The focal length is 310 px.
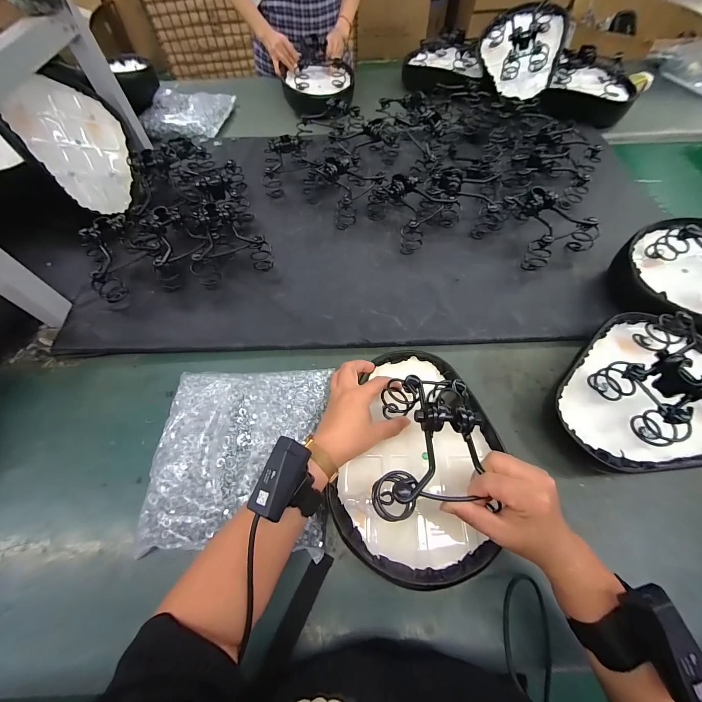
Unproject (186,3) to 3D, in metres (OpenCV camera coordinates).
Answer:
(-0.768, -1.618, 1.435)

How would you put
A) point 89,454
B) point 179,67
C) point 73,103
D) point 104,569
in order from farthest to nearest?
point 179,67 > point 73,103 > point 89,454 > point 104,569

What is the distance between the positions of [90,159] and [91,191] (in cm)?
6.7

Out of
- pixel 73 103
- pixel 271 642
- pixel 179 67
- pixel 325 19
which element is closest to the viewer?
pixel 271 642

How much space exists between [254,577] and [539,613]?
0.33 m

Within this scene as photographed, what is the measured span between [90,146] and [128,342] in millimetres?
441

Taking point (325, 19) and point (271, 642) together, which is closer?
point (271, 642)

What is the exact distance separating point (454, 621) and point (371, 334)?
402 millimetres

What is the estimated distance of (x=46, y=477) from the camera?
17.59 inches

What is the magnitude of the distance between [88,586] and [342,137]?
96.9 cm

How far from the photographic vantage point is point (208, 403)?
1.549ft

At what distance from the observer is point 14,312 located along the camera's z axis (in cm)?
52.8

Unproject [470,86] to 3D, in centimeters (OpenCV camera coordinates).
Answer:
(33.0, -73.0, 85.0)

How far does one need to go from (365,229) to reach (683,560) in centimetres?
72.3

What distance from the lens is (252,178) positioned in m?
0.77

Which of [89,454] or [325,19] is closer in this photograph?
[89,454]

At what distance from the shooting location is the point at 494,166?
0.70 m

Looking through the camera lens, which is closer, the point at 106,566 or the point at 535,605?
the point at 535,605

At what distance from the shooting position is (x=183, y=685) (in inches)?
8.38

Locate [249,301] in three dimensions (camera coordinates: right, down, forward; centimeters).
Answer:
(-19.3, -9.3, 58.3)

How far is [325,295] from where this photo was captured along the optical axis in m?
0.58

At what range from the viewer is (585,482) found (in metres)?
0.43

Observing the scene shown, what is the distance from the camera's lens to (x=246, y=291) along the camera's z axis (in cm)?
59.2
